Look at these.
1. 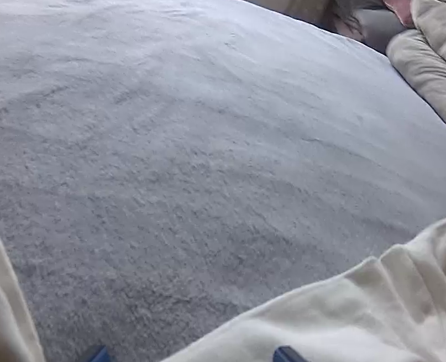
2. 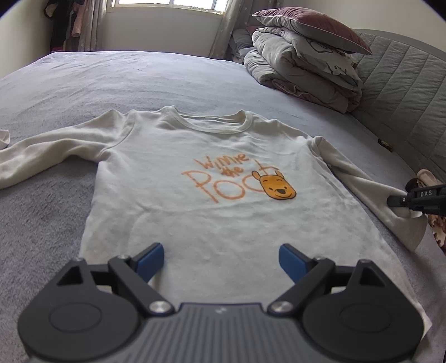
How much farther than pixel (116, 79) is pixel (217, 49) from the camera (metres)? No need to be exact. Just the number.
1.43
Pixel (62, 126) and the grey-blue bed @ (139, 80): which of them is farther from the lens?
grey-blue bed @ (139, 80)
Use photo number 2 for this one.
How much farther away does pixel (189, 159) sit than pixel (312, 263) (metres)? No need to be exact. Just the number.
0.17
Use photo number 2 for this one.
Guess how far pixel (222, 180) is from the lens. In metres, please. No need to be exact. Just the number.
0.25
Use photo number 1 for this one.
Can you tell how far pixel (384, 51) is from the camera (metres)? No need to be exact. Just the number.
1.73
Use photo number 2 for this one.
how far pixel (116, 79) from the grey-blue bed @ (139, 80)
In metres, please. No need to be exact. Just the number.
0.08
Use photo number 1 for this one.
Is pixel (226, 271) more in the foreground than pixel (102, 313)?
Nope
